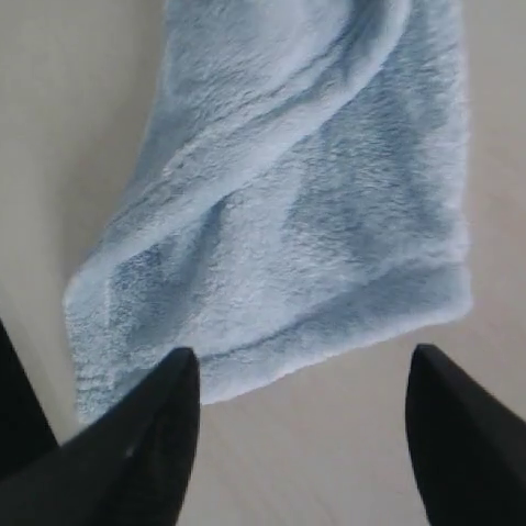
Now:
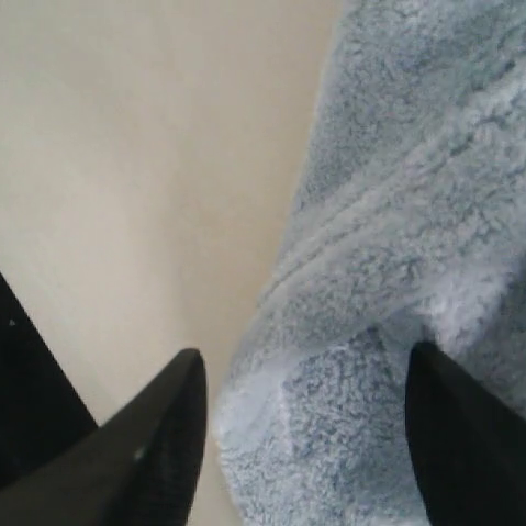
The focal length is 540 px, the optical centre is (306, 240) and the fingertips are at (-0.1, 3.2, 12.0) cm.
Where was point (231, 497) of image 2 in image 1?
[68, 343]
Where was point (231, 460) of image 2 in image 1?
[71, 321]
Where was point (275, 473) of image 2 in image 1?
[95, 332]
